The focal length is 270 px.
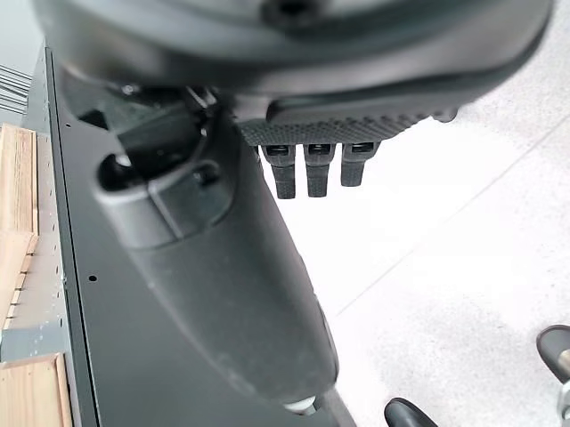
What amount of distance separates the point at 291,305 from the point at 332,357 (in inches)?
1.30

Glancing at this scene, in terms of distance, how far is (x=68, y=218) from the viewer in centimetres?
48.0

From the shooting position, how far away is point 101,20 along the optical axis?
0.125 feet

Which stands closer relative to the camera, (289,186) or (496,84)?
(496,84)

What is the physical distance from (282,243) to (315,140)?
1.47 inches

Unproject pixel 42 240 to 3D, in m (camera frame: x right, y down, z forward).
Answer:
(-0.455, 0.037, 0.507)

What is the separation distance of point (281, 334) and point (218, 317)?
18mm

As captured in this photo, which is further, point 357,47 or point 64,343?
point 64,343

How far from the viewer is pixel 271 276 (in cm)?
6.5

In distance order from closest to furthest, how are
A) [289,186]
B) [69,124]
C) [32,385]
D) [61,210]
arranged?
[289,186] → [32,385] → [61,210] → [69,124]

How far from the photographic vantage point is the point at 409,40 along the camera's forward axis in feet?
0.132

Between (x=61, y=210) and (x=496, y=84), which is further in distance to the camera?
(x=61, y=210)

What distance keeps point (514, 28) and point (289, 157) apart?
89mm

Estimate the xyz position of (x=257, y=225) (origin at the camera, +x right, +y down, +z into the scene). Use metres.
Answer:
(-0.006, 0.001, 0.061)

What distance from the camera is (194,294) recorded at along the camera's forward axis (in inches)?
2.32

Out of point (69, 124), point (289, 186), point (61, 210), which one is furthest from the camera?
point (69, 124)

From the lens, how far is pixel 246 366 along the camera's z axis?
0.230 feet

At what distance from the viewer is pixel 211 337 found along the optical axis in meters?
0.065

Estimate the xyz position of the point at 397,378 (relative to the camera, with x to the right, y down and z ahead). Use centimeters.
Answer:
(19.3, 26.7, 45.5)

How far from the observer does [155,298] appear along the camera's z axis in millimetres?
464

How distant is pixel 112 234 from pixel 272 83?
22.29 inches

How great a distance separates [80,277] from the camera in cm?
41.9

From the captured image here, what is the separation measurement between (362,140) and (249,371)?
78 millimetres
